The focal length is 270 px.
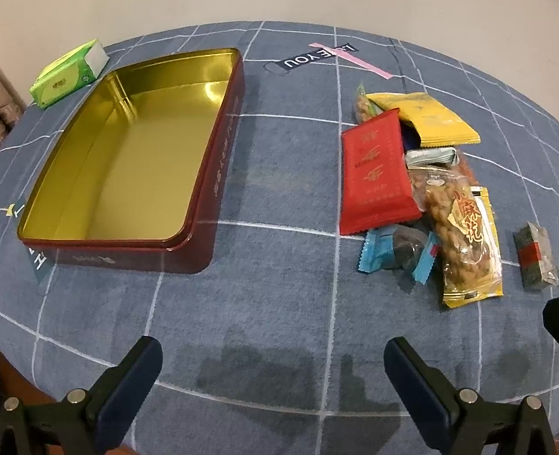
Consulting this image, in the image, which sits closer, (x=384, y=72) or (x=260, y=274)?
(x=260, y=274)

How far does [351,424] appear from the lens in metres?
0.133

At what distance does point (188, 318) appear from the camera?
0.553ft

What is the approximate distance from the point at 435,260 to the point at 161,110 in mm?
311

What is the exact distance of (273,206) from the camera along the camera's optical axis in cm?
20.9

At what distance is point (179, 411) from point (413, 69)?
0.482 meters

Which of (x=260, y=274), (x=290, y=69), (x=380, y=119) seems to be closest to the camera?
(x=260, y=274)

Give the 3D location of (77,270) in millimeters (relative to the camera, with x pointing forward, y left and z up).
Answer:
(184, 175, -32)

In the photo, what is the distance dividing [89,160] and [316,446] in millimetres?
339

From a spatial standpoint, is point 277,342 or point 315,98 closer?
point 277,342

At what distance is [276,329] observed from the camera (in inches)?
6.52

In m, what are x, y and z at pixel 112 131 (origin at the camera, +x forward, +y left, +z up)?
(0.261, 0.193, 0.119)

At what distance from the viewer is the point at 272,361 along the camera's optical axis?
15.6 cm

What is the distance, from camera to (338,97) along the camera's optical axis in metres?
0.274

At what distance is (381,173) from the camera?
0.185 m

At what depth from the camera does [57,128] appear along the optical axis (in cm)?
28.1

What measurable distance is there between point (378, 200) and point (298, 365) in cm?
12.2

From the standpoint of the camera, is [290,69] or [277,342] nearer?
[277,342]

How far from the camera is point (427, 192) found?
0.174 metres

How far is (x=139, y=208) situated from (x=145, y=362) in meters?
0.162

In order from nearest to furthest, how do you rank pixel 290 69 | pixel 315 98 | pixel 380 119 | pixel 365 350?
pixel 365 350 → pixel 380 119 → pixel 315 98 → pixel 290 69

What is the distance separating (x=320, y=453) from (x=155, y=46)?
0.588 m

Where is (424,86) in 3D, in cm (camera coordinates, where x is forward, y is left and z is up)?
(29.9, -19.9, 20.1)
